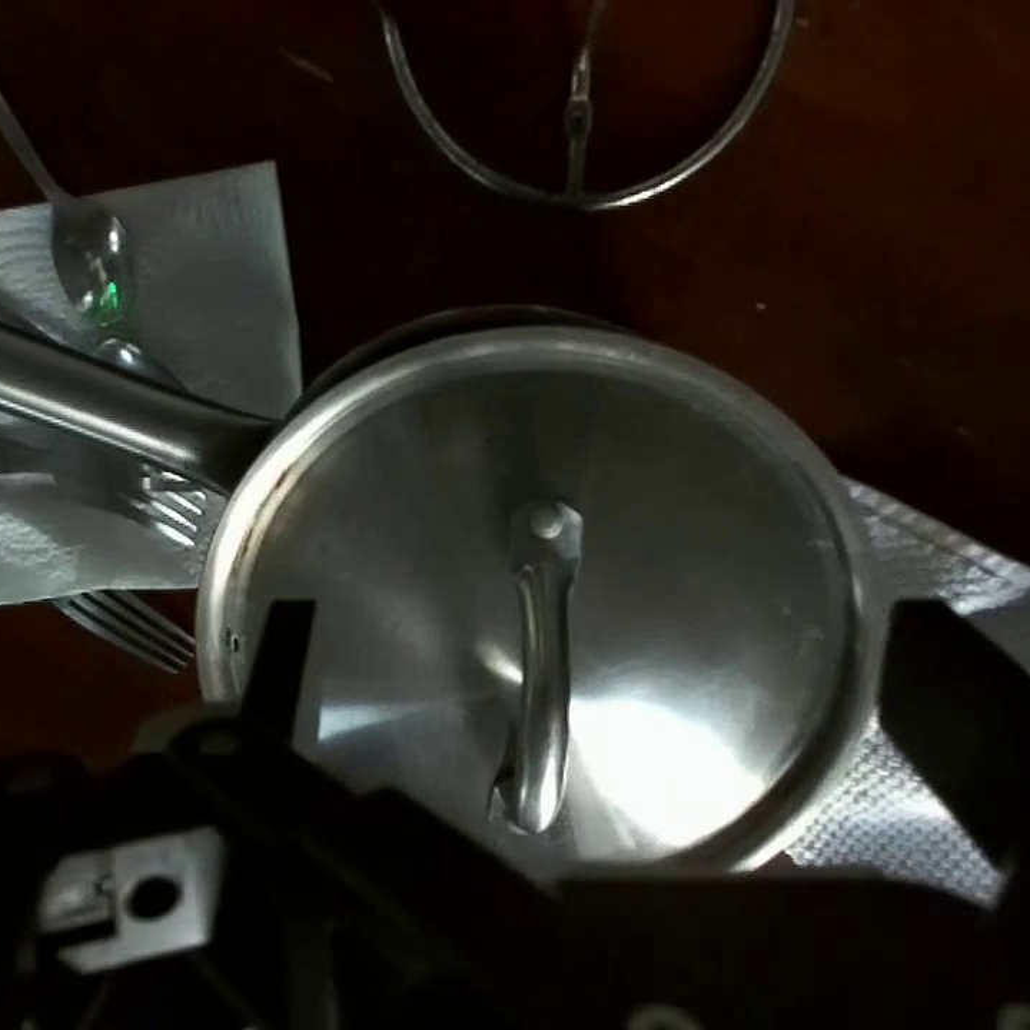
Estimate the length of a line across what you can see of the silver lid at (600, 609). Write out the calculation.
Physical size: about 17.9 cm
Edges: (273, 442), (858, 741)
Apparent size = sqrt((858 - 273)^2 + (741 - 442)^2) = 657 px
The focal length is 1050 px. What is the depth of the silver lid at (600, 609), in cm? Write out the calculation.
Depth = focal length * physical size / apparent size = 1050 * 17.9 / 657 = 28.6 cm
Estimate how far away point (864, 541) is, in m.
0.277
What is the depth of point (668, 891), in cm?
9.5
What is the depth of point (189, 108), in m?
0.349
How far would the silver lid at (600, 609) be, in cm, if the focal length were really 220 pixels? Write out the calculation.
Depth = focal length * physical size / apparent size = 220 * 17.9 / 657 = 6.0 cm
